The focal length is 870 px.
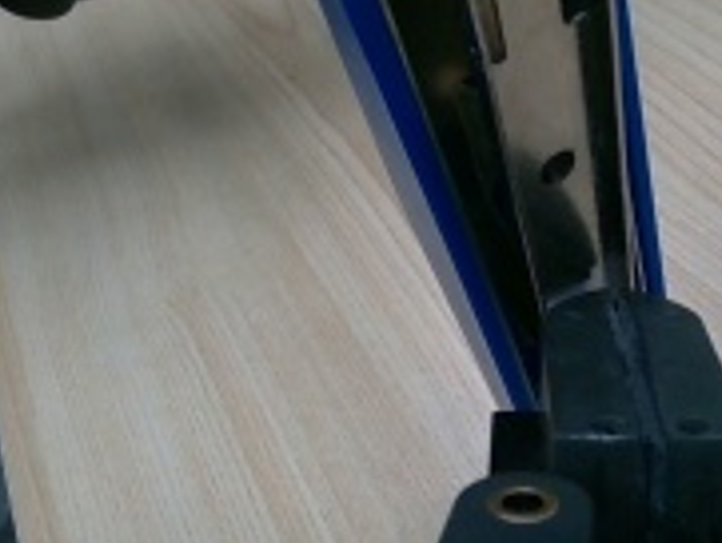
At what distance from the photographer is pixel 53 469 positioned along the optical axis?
22.7 centimetres

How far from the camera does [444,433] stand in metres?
0.193

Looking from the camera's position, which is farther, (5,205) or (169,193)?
(5,205)

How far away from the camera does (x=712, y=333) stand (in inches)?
7.31

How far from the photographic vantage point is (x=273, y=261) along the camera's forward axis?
0.821 ft

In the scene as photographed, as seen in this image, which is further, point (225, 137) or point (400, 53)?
point (225, 137)

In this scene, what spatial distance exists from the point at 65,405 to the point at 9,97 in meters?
0.165

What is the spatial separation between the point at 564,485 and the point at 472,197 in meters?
0.037

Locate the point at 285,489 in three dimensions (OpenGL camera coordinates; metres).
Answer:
(-0.016, -0.048, -0.198)

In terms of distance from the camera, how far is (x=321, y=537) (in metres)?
0.187

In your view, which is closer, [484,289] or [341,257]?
[484,289]

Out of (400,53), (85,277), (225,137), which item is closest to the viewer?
(400,53)

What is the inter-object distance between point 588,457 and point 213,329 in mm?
176

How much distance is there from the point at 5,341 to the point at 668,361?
221 millimetres

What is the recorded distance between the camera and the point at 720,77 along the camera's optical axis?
24.1 centimetres

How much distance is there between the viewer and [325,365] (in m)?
0.218

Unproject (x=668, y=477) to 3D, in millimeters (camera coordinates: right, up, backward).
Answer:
(27, -18, -72)

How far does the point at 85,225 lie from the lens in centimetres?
28.9

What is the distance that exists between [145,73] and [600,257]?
269 millimetres

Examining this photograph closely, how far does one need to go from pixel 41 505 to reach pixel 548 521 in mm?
181

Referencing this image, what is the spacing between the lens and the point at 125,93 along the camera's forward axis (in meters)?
0.337

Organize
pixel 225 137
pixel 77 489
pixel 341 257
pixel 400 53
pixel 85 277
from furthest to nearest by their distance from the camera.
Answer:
pixel 225 137, pixel 85 277, pixel 341 257, pixel 77 489, pixel 400 53

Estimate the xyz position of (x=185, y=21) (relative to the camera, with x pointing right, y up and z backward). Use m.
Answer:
(-0.065, 0.096, -0.361)
